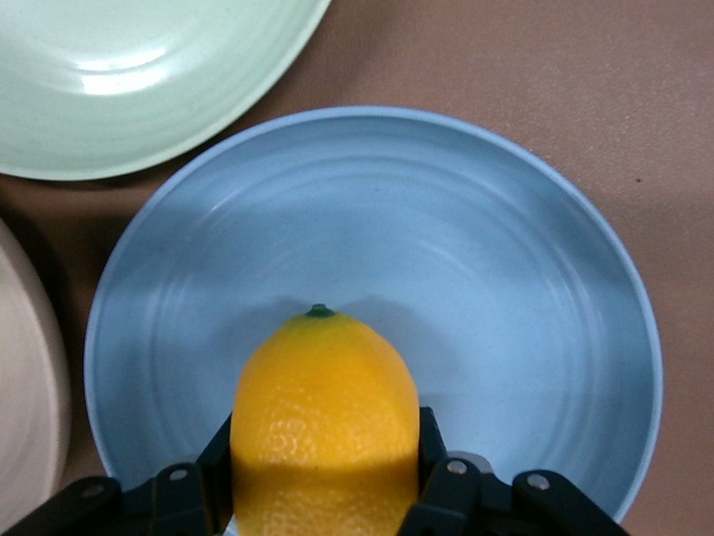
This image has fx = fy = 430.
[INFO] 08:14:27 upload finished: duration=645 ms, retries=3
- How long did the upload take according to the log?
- The upload took 645 ms.
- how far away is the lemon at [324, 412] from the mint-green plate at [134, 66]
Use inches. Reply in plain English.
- Close to 5.1 in.
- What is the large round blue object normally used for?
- Serving food
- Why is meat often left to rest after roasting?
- Resting lets the juices settle back through the meat so it stays moist when cut.
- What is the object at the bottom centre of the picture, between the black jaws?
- A yellow lemon-like fruit
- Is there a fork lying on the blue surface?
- No, there is no fork there.
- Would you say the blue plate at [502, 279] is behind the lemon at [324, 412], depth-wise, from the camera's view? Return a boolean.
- true
